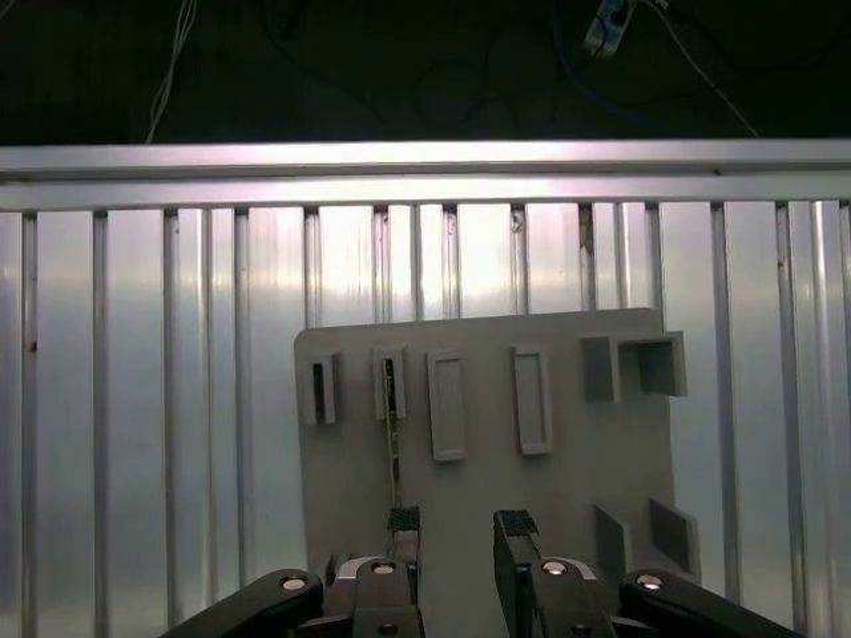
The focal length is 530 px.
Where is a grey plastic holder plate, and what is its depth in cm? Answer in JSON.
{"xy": [500, 428], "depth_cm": 29.2}
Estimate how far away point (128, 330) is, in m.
0.297
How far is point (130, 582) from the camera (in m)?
0.291
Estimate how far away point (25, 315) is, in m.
0.298
